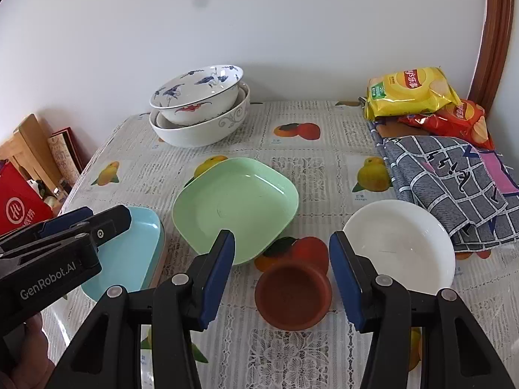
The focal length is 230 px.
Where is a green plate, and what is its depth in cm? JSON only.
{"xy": [237, 205], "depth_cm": 30.6}
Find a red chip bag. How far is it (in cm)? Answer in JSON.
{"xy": [460, 119], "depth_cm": 32.4}
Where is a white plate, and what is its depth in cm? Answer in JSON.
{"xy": [402, 240], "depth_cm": 22.9}
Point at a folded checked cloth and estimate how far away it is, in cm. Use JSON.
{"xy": [460, 185], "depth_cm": 26.3}
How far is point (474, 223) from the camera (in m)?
0.219
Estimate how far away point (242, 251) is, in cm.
25.9
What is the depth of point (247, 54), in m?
0.438
